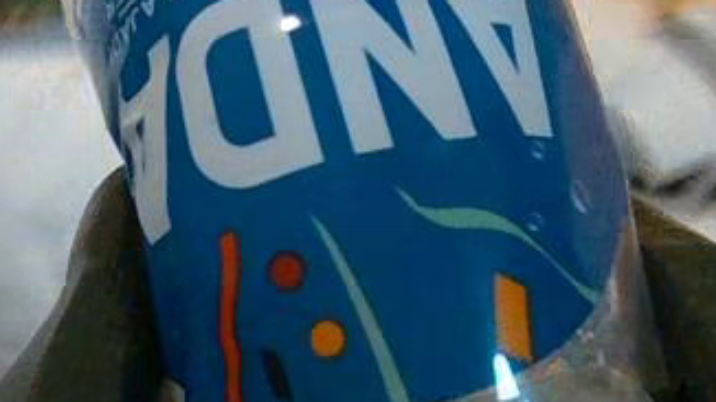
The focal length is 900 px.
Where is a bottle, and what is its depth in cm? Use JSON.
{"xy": [471, 370], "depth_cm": 6.4}
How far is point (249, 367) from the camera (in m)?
0.066
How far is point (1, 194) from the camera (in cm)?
35.5
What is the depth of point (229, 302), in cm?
6.7
